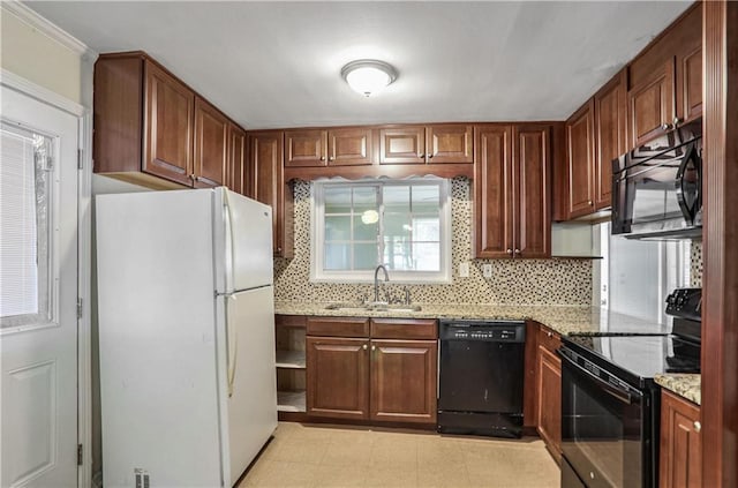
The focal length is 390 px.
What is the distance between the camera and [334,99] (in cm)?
266

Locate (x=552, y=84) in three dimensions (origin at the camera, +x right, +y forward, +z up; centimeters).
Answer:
(114, 242, 98)

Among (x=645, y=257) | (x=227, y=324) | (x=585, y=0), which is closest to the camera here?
(x=585, y=0)

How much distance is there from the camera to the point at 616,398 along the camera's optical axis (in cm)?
153

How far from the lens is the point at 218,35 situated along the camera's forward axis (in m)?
1.89

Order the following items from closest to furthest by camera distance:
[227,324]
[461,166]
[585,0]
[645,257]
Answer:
1. [585,0]
2. [227,324]
3. [645,257]
4. [461,166]

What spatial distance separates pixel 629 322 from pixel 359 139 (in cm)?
230

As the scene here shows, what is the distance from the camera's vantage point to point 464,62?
7.07 feet

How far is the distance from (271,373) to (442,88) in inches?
86.6

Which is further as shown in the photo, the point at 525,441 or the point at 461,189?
the point at 461,189

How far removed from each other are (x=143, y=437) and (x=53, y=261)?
1014 mm

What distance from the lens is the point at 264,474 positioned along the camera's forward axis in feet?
7.61

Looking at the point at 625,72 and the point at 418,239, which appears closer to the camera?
the point at 625,72

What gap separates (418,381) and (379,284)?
95cm

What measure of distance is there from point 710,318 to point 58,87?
8.95 ft

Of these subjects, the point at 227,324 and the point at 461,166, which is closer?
the point at 227,324

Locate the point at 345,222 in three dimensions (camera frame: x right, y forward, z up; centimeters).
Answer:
(-22, 363, 20)

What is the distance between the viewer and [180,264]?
204 cm

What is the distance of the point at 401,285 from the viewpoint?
3.47 meters

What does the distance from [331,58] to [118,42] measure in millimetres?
1069

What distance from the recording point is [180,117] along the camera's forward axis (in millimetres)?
2395

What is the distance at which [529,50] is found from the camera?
2.01 meters

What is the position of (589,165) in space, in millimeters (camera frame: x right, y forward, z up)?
(1472, 2615, 523)
